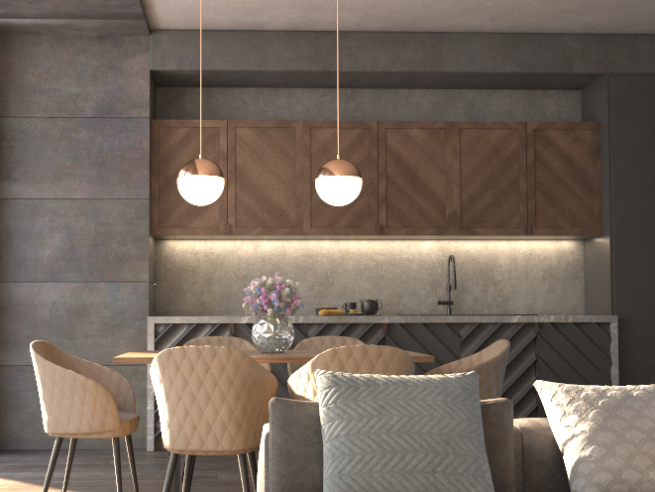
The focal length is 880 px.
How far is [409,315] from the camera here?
6324 mm

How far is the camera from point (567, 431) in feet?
9.28

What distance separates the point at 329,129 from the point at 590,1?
198cm

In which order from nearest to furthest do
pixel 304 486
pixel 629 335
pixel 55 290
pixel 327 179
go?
pixel 304 486
pixel 327 179
pixel 55 290
pixel 629 335

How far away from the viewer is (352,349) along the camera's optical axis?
357 centimetres

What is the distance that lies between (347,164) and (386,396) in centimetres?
194

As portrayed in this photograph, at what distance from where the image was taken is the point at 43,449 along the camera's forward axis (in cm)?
608

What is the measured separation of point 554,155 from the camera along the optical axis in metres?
6.79

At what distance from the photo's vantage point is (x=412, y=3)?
6019mm

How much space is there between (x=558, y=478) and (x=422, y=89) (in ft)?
15.2

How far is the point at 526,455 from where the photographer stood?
9.56ft

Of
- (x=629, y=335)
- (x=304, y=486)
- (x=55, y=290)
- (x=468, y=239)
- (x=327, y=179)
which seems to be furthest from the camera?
(x=468, y=239)

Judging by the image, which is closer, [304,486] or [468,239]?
[304,486]

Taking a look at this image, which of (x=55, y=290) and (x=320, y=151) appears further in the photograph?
(x=320, y=151)

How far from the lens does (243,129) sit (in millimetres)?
6560

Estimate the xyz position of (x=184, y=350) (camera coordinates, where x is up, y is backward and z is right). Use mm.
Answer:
(-425, -3515, -580)

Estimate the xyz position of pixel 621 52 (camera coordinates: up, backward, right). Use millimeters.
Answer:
(1442, -6764, 2188)

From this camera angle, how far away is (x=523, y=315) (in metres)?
6.41

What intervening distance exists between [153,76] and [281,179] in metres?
1.24

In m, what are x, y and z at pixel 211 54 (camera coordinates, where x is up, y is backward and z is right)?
(1.41, -6.44, -0.85)

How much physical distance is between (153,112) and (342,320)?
214 cm

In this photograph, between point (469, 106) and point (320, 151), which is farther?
point (469, 106)

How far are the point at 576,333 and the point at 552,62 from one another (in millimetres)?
2014
